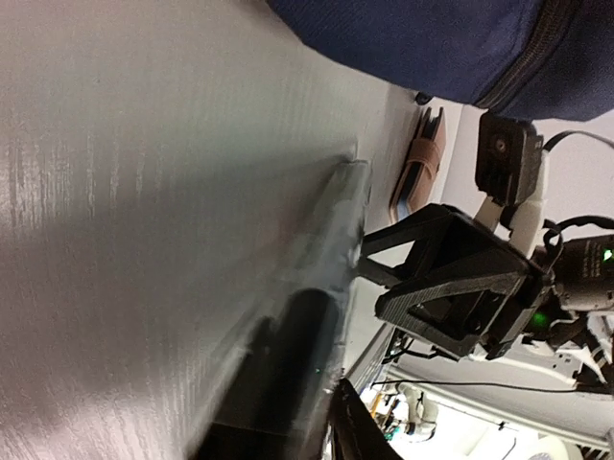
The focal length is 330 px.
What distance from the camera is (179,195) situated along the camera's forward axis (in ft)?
0.230

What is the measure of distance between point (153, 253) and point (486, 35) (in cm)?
9.7

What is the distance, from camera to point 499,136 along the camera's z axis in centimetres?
15.6

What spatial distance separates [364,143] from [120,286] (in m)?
0.131

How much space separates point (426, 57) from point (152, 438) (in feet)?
0.460

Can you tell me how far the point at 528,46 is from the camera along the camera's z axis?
0.067 metres

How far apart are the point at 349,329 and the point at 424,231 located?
4.51 inches

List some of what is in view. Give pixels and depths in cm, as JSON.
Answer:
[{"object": "pack", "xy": [331, 250], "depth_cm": 10.9}]

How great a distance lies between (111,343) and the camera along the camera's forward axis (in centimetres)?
6.3

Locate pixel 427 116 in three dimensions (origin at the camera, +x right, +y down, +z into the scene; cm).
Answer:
(10.8, -9.1, 25.1)

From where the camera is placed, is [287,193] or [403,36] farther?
[287,193]

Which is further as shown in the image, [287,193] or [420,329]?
[420,329]

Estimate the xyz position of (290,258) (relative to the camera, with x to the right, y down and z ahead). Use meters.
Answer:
(-0.003, 0.013, 0.126)

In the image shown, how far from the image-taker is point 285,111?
94mm

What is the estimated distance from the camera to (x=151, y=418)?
0.262 ft

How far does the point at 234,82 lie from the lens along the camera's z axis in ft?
0.238

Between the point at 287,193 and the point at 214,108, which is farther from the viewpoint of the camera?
the point at 287,193

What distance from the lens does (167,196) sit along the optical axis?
0.219 feet
